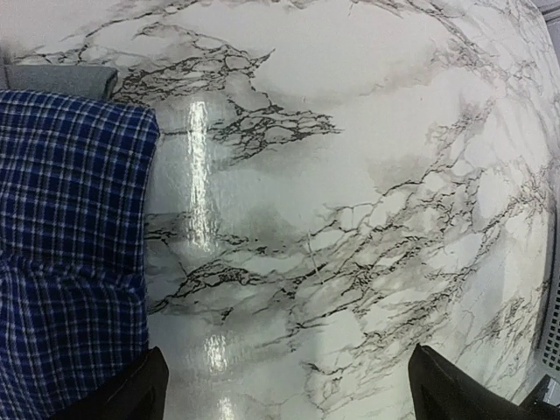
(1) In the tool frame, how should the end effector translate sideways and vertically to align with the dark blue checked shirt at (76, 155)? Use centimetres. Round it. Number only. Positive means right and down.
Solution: -6, -7
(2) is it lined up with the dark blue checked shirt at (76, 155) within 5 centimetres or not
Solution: No.
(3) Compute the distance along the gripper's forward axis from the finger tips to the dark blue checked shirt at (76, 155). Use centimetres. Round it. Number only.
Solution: 1
